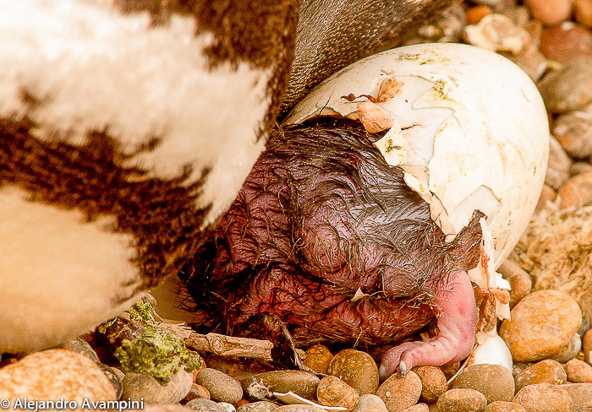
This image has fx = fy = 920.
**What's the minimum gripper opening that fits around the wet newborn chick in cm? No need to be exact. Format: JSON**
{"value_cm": 6}

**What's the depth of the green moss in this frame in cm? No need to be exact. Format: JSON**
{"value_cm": 18}

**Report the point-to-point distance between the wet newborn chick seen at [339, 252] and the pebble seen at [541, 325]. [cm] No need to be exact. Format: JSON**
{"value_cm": 5}

